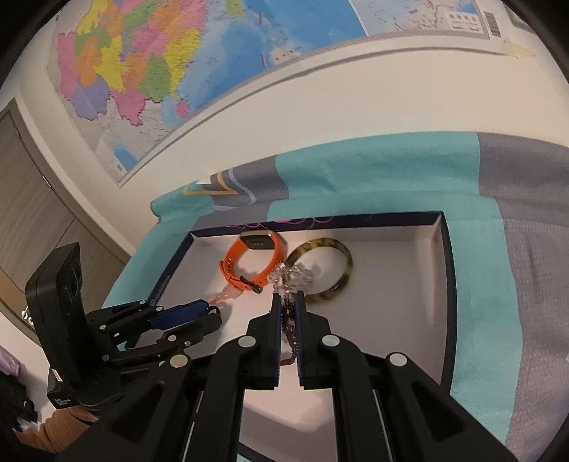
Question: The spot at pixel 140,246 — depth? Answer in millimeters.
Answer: 463

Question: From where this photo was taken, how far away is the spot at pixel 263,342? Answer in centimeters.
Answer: 7.9

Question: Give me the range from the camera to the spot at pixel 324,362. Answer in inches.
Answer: 2.7

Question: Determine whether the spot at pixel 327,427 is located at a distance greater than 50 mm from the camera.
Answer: Yes

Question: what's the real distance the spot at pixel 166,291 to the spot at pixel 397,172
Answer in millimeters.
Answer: 315

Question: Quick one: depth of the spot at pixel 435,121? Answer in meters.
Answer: 0.162

